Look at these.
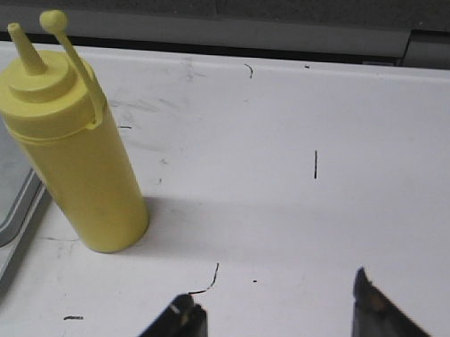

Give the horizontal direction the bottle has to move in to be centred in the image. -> Right
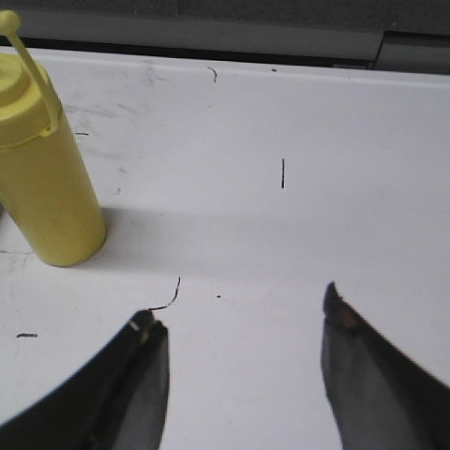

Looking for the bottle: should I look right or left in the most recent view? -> Left
